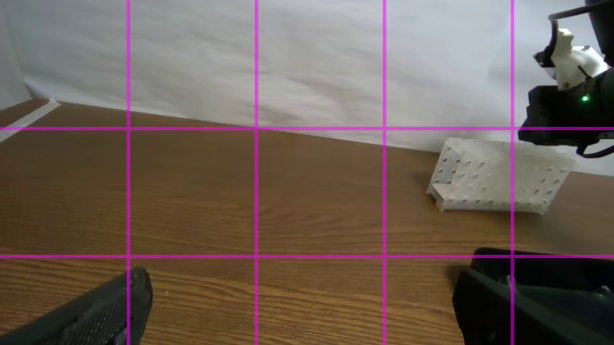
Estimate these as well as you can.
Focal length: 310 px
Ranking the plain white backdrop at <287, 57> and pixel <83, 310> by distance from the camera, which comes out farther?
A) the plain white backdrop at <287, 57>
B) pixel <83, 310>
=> A)
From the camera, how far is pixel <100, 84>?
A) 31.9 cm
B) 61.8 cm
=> B)
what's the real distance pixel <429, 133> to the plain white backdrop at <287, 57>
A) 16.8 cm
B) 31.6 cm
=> B)
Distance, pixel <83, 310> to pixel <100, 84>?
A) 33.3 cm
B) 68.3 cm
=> B)
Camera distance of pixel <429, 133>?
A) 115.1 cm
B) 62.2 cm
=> B)
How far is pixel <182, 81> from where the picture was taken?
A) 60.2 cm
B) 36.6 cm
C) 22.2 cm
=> A)
